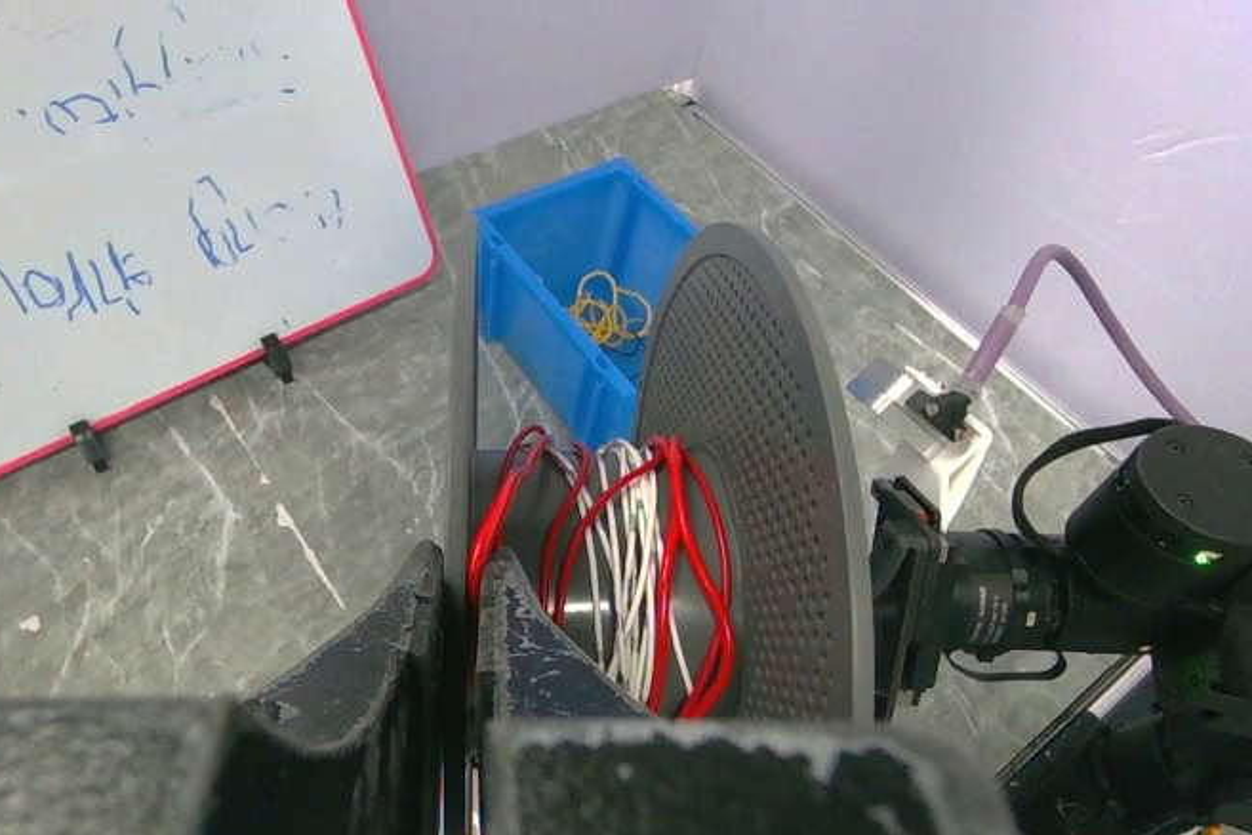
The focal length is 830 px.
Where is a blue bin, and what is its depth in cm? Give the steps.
Position in the image: (593, 220)
Opposite edges: (535, 386), (603, 165)
Size in the image = √((603 - 535)² + (386 - 165)²) = 231 px
Actual size ≈ 19.0 cm
Distance = focal length · actual size / size in the image = 830 · 19.0 / 231 = 68.3 cm
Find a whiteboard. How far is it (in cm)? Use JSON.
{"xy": [50, 191], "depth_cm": 55.0}
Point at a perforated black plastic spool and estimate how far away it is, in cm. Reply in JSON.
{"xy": [740, 382], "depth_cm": 17.5}
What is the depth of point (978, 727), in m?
0.56
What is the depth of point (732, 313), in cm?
18.0
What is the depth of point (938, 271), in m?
0.81
